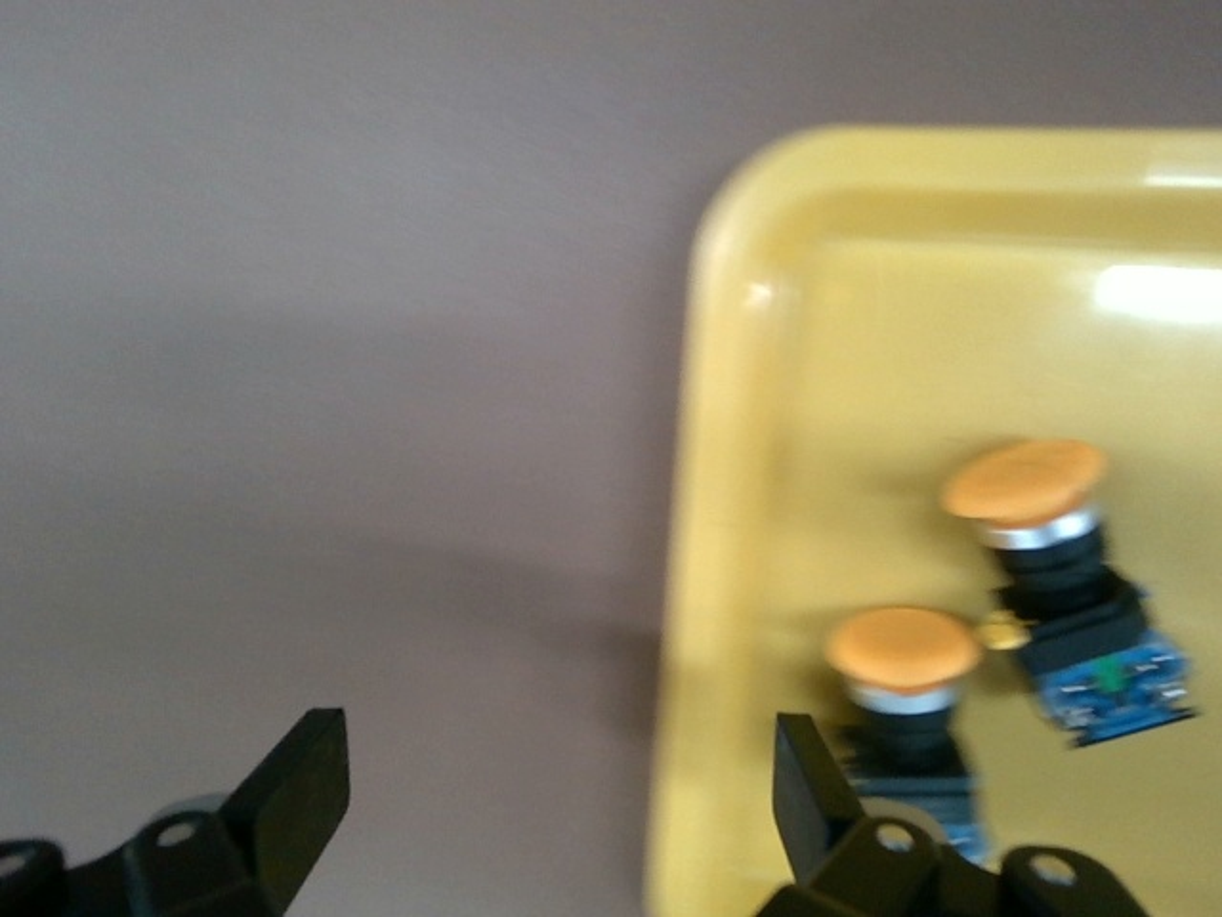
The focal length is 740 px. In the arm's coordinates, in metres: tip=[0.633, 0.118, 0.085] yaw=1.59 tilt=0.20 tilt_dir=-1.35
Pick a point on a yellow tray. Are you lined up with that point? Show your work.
Yellow tray: at (919, 300)
Going straight down, the gripper lands at: (633, 597)
Gap right in the picture ~ 0.087 m
Gap up in the picture ~ 0.095 m
Picture right, in the arm's axes = (cos(yaw), sin(yaw)) = (cos(1.59), sin(1.59)) = (-0.019, 1.000)
Picture up, in the arm's axes = (-sin(yaw), cos(yaw)) = (-1.000, -0.019)
Move = gap right * picture right + gap up * picture up = 0.087 * (-0.019, 1.000) + 0.095 * (-1.000, -0.019) = (-0.097, 0.085) m
Goal = tip + move = (0.633, 0.118) + (-0.097, 0.085) = (0.536, 0.203) m
Distance to move = sqrt((-0.097)**2 + 0.085**2) = 0.129 m
Lined up (within 0.02 m)? 0.129 >= 0.02, so no
